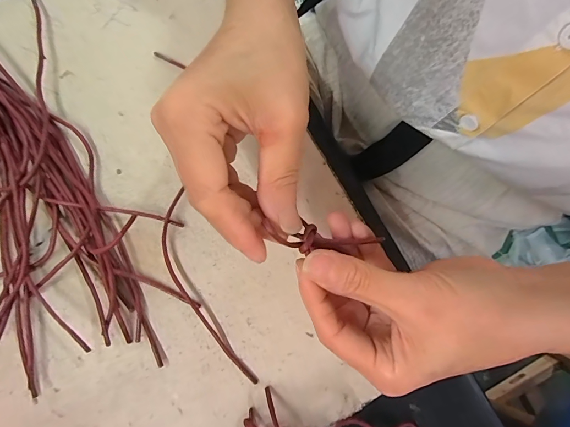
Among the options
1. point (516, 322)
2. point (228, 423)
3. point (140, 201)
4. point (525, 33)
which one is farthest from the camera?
point (140, 201)

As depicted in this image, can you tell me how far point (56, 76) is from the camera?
0.863 feet

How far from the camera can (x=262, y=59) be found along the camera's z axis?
0.157m

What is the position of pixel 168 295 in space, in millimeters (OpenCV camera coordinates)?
(-78, 55, 235)

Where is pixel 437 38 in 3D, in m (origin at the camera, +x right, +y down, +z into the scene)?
(0.094, -0.108, 0.216)

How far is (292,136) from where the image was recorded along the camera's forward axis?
163mm

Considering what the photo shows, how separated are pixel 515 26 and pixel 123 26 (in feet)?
0.882

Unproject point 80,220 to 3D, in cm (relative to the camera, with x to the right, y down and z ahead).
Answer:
(-13.9, 0.5, 23.7)

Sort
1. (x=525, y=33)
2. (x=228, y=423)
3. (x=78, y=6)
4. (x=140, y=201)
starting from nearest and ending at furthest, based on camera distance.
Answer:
(x=525, y=33)
(x=228, y=423)
(x=140, y=201)
(x=78, y=6)

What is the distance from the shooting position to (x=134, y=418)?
22.2 cm

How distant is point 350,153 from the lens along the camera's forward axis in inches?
14.38

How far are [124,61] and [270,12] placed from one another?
0.511ft

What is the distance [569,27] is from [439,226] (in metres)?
0.214

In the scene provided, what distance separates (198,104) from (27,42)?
222mm

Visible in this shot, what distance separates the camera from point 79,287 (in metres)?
0.236

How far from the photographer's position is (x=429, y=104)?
248mm

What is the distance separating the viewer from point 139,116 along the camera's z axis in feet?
0.853

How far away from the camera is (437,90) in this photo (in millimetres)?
235

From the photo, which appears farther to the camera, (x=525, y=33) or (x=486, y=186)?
(x=486, y=186)

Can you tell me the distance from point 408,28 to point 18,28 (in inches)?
11.39

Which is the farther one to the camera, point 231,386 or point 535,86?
point 231,386

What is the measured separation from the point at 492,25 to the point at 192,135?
18.0cm
